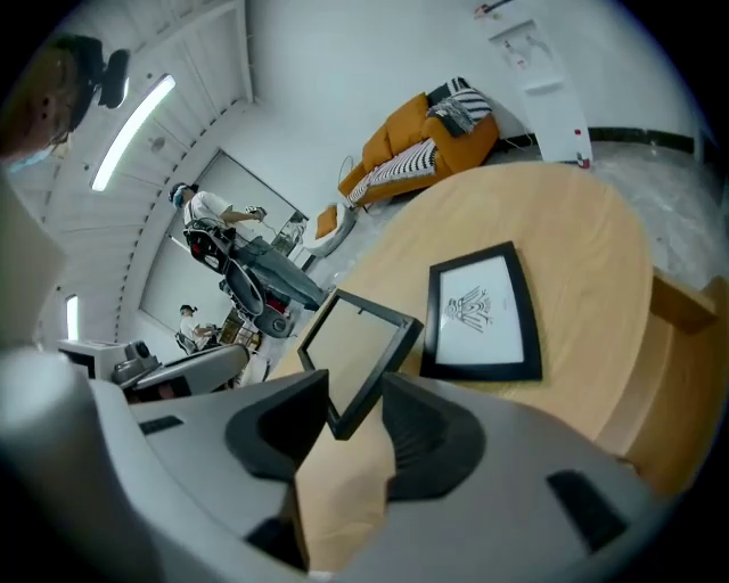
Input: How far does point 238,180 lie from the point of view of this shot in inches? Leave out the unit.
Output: 90.4
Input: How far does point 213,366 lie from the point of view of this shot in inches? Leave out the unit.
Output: 4.8
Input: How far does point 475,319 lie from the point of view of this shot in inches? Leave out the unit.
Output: 6.0
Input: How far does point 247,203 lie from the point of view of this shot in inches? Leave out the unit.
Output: 97.4
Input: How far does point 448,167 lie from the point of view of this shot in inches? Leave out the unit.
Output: 31.1
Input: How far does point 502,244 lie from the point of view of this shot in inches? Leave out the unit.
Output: 6.4
